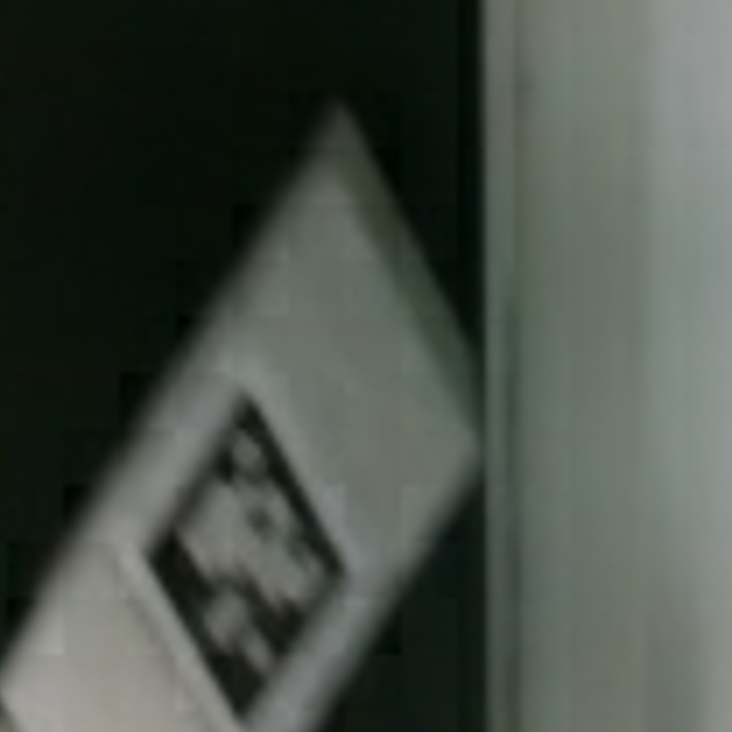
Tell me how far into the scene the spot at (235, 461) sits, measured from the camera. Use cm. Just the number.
15.4
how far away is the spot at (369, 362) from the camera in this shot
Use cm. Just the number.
15.2
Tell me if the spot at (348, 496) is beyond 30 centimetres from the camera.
No.
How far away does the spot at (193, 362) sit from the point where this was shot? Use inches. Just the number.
6.0
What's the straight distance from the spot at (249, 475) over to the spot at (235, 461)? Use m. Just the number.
0.002
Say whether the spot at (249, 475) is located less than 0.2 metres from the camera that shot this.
Yes.
